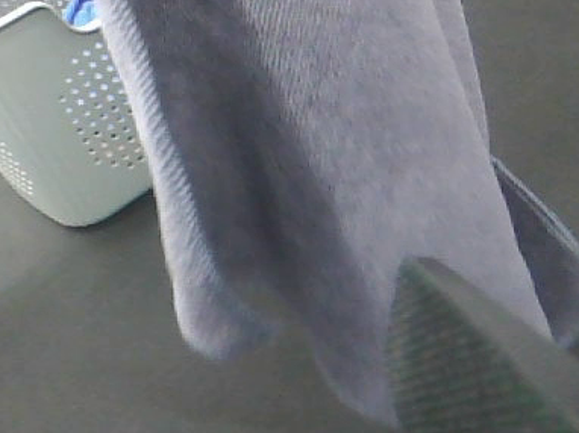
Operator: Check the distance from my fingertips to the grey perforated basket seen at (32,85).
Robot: It's 424 mm.
